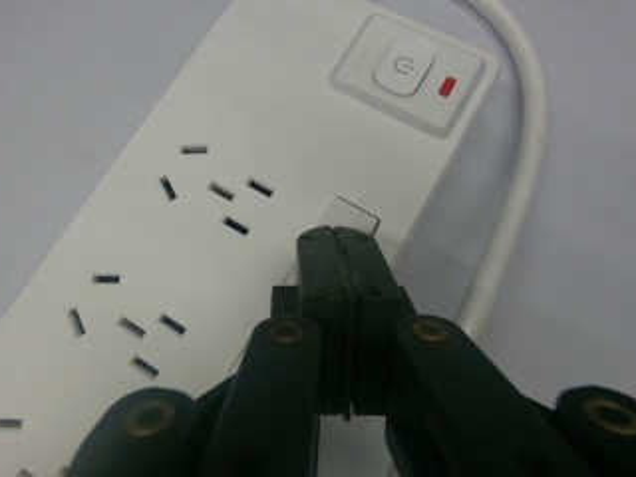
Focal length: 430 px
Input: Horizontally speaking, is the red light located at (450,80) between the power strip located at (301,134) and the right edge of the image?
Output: yes
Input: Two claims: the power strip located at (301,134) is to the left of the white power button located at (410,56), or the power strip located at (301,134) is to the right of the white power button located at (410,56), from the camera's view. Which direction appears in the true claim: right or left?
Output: left
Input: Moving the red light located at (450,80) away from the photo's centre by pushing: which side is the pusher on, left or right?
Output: left
